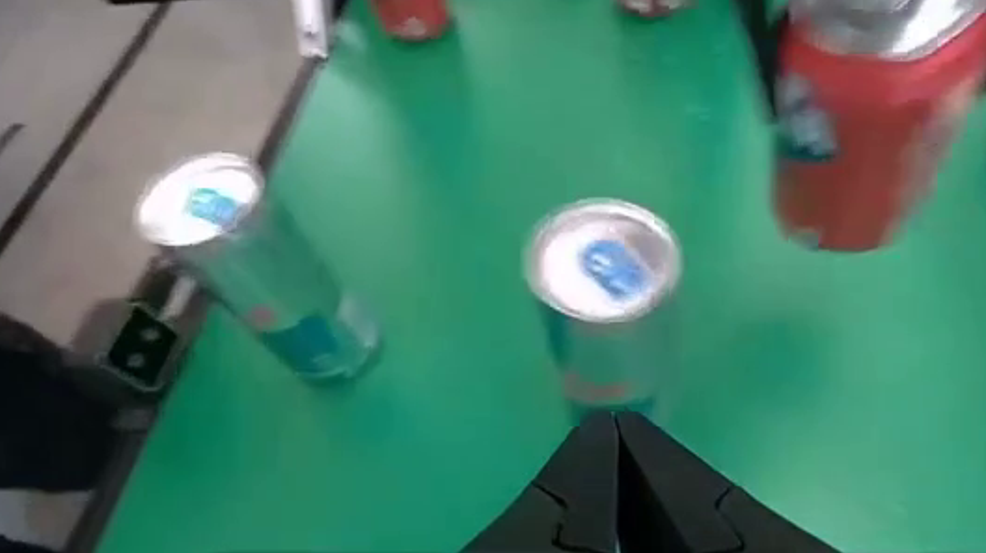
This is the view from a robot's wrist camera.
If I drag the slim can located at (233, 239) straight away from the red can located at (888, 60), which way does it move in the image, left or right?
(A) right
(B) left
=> B
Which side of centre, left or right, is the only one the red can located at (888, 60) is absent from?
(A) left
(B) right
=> A
